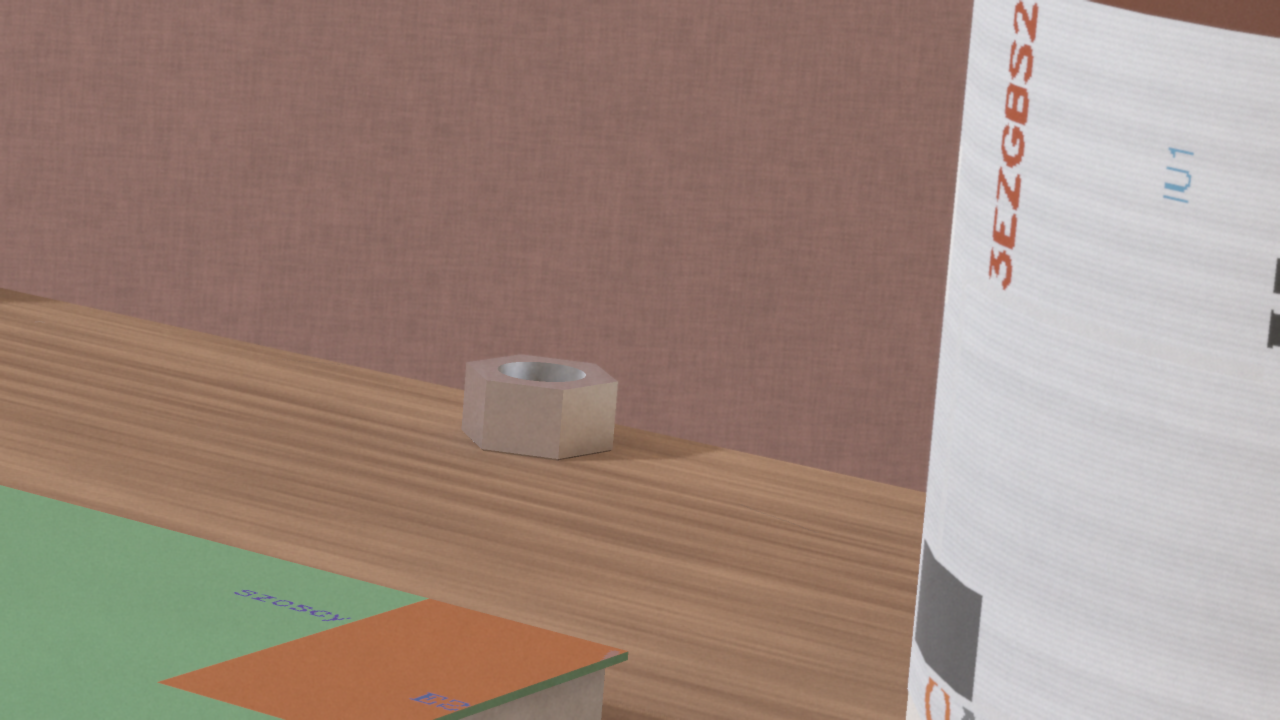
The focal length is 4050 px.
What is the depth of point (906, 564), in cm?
52.6
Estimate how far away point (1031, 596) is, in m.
0.304
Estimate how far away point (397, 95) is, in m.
2.730
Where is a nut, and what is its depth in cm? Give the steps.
Location: (539, 407)
Endpoints: (463, 401), (614, 413)
Size in the image = √((614 - 463)² + (413 - 401)²) = 151 px
True size ≈ 2.2 cm
Depth = focal length × true size / size in the image = 4050 × 2.2 / 151 = 59.0 cm
